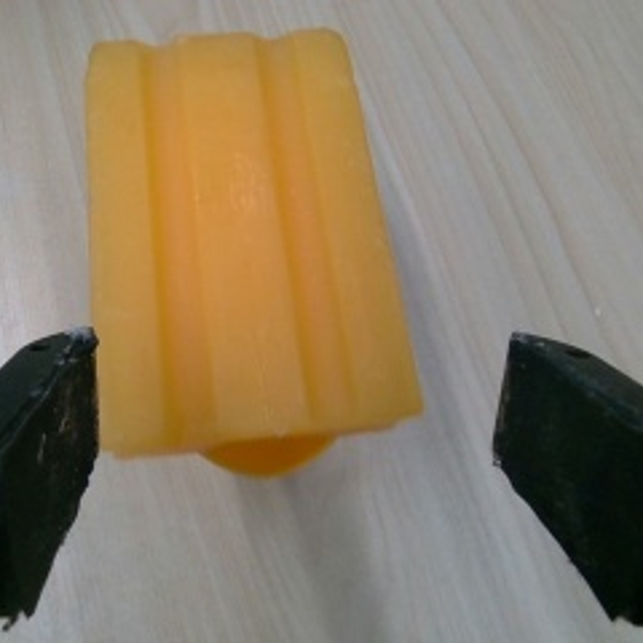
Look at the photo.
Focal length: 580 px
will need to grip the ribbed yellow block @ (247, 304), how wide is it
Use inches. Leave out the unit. 2.8
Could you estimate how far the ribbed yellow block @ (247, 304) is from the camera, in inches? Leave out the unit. 5.3
